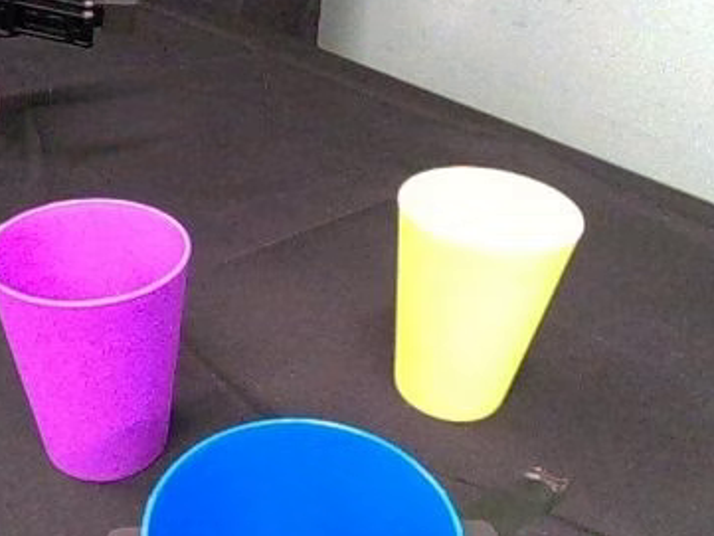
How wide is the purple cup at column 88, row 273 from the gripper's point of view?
The purple cup at column 88, row 273: about 2 inches.
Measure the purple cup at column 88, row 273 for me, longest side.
It's 4 inches long.
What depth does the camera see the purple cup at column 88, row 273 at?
It's about 11 inches away.
